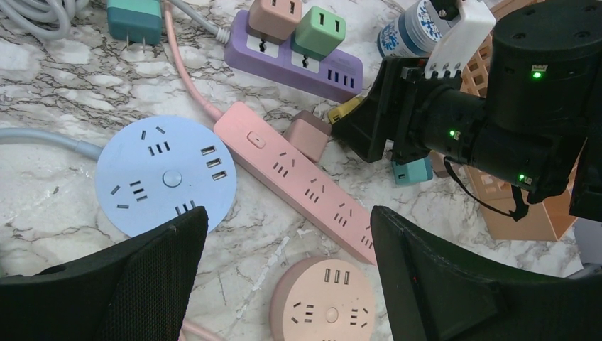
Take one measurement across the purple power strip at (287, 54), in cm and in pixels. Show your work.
True span ≈ 15.8 cm
Endpoints: (230, 36), (362, 79)
Span in pixels = sqrt((362 - 230)^2 + (79 - 36)^2) = 139 px
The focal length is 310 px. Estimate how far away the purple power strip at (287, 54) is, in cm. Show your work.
Depth = focal length * true span / span in pixels = 310 * 15.8 / 139 = 35.2 cm
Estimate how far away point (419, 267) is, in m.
0.092
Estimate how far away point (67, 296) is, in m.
0.059
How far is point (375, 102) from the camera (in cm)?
29.4
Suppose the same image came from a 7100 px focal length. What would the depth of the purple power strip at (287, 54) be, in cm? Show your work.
Depth = focal length * true span / span in pixels = 7100 * 15.8 / 139 = 807.1 cm
